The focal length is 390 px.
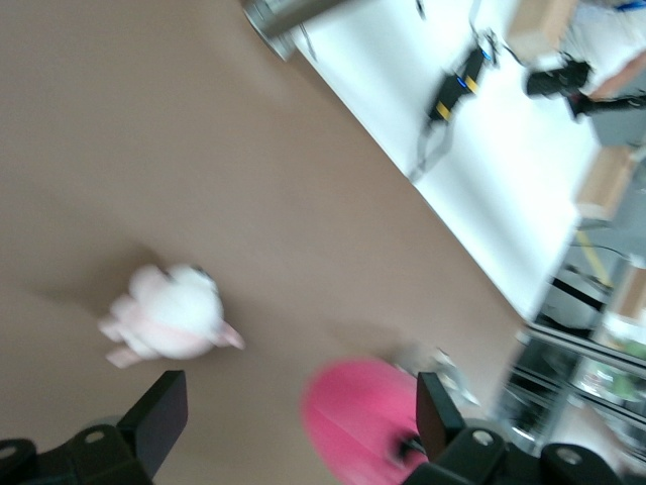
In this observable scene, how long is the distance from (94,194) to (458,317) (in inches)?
34.93

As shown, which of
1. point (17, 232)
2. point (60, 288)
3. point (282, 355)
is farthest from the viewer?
point (282, 355)

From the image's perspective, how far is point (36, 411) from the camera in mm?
527

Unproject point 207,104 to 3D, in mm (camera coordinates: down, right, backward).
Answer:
(-214, -179, -586)

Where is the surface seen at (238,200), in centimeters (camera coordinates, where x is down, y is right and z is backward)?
(-7.6, -14.3, -64.1)

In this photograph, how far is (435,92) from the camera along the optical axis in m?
0.857

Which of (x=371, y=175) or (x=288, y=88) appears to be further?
(x=371, y=175)

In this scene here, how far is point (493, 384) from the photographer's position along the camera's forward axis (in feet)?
3.975

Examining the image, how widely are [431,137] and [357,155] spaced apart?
215mm

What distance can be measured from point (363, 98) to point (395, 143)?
119 millimetres

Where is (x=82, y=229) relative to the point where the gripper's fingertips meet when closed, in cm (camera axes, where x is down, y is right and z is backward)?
(-8.5, -31.7, -35.7)

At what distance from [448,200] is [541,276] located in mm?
555

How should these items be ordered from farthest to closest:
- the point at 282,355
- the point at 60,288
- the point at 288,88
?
the point at 282,355 > the point at 288,88 > the point at 60,288

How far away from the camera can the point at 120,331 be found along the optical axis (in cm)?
44.7

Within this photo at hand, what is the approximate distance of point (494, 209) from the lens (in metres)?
1.056

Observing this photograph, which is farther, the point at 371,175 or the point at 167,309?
the point at 371,175

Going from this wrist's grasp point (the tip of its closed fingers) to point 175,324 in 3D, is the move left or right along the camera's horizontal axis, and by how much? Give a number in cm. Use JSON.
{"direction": "left", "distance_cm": 16.4}

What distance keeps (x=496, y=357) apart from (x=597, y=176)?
72.3 centimetres

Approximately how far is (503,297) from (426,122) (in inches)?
23.54

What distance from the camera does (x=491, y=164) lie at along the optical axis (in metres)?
1.017

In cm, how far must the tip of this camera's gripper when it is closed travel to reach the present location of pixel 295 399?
65.9

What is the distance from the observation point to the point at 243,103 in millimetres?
618

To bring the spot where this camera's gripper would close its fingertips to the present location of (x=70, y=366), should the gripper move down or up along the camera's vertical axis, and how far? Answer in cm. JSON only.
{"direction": "down", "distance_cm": 10.4}

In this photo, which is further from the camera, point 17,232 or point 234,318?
point 234,318

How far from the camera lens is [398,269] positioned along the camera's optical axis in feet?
2.896

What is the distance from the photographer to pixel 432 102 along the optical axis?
0.858 metres

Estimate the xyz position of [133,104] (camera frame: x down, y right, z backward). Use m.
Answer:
(-0.194, -0.263, -0.530)
